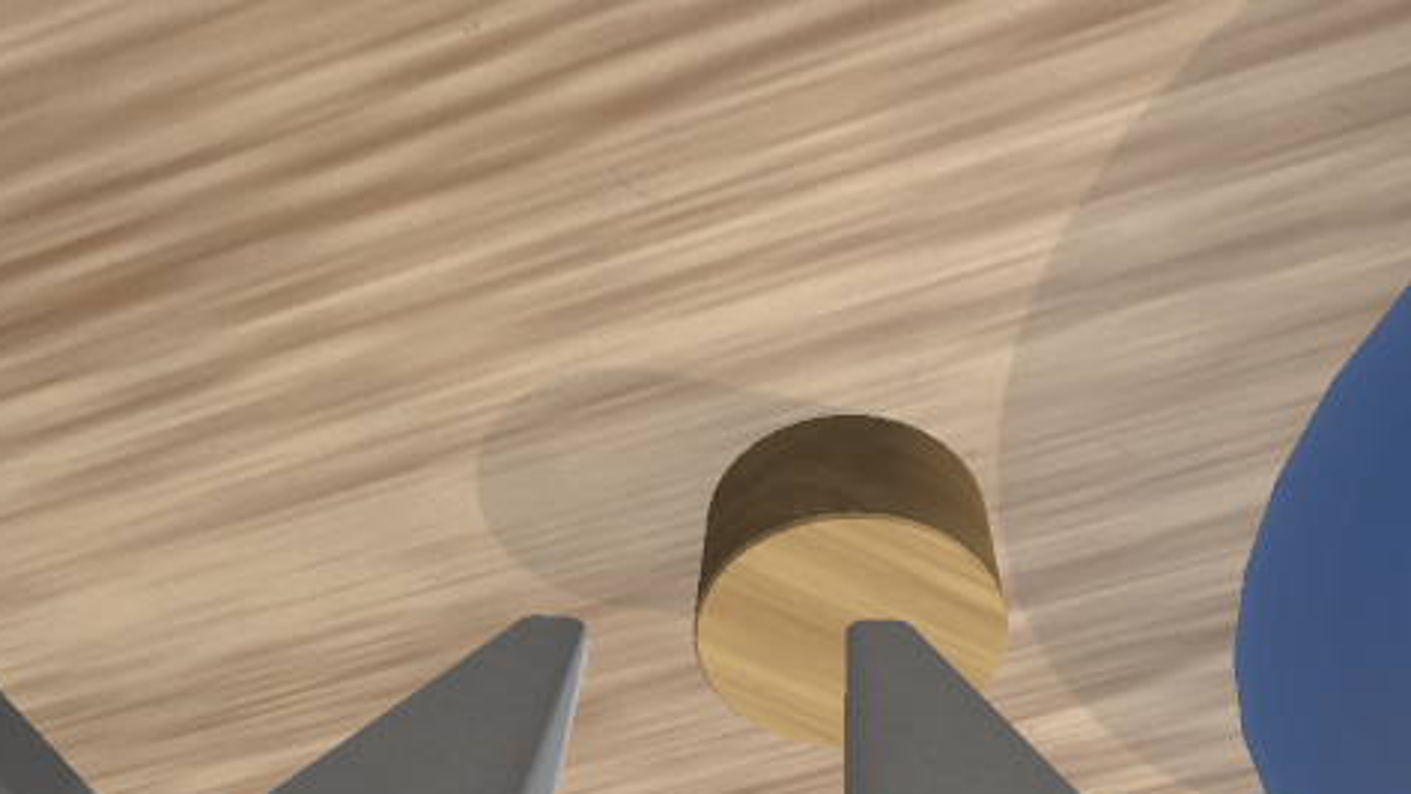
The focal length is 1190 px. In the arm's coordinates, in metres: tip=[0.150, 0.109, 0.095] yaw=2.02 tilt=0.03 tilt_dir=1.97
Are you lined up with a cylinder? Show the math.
Cylinder: pixel (839, 559)
Going straight down, the gripper lands at: (759, 220)
Offset right in the picture ≈ 0.011 m
Offset up in the picture ≈ -0.037 m
Picture right, in the arm's axes = (cos(yaw), sin(yaw)) = (cos(2.02), sin(2.02)) = (-0.434, 0.901)
Picture up, in the arm's axes = (-sin(yaw), cos(yaw)) = (-0.901, -0.434)
Move = offset right · picture right + offset up · picture up = 0.011 · (-0.434, 0.901) + (-0.037) · (-0.901, -0.434) = (0.029, 0.026) m
New position = tip + move = (0.150, 0.109) + (0.029, 0.026) = (0.179, 0.135) m
Length of the move = √(0.029² + 0.026²) = 0.039 m
Lined up (within 0.02 m)? 0.039 ≥ 0.02, so no
